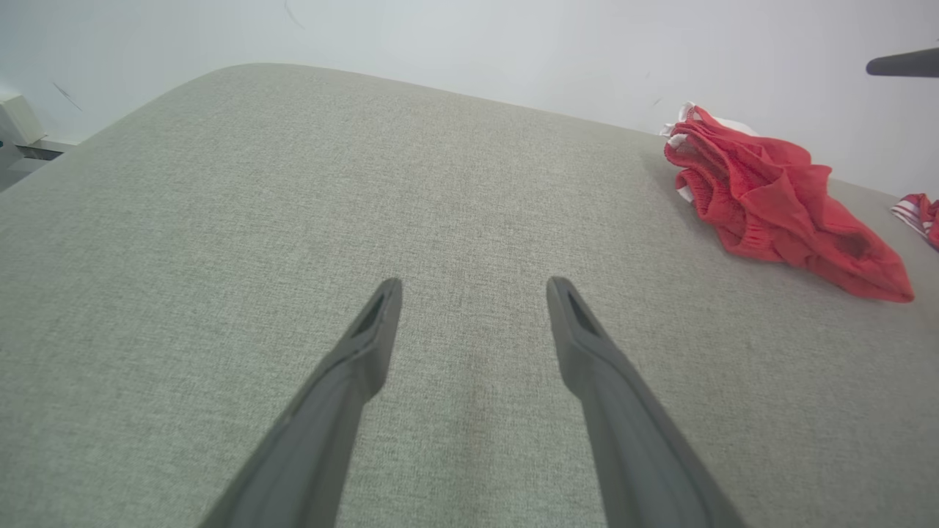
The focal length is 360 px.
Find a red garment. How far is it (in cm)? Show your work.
Pixel: (751, 177)
Endpoints: (774, 261), (812, 164)
Size in the image = √((812 - 774)² + (261 - 164)²) = 104 px
Real size ≈ 7.6 cm
Depth = focal length × real size / size in the image = 360 × 7.6 / 104 = 26.3 cm
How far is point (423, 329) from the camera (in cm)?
18.8
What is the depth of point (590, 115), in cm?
60.6
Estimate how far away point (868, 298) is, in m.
0.260
